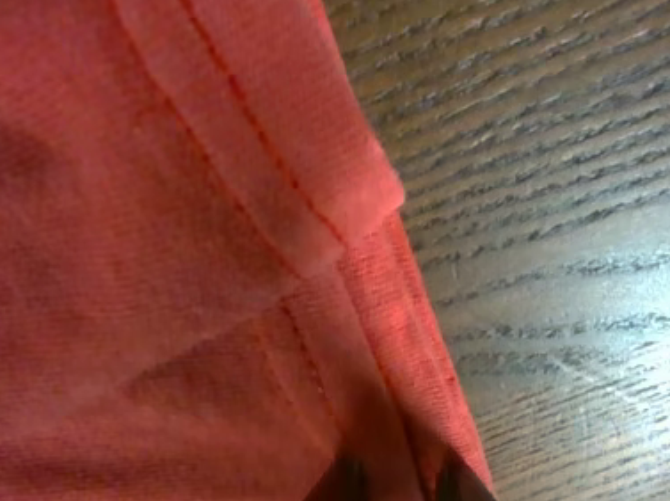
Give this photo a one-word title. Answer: Fabric
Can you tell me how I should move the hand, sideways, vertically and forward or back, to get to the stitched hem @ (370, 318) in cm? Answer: Estimate: 0.4 centimeters to the left, 3.1 centimeters up and 0.1 centimeters forward.
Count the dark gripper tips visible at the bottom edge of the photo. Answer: There are two dark gripper tips.
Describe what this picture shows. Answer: A close-up shows red fabric with stitched edges lying on a dark, wood-grained surface, with the dark tips of a gripper at the bottom edge.
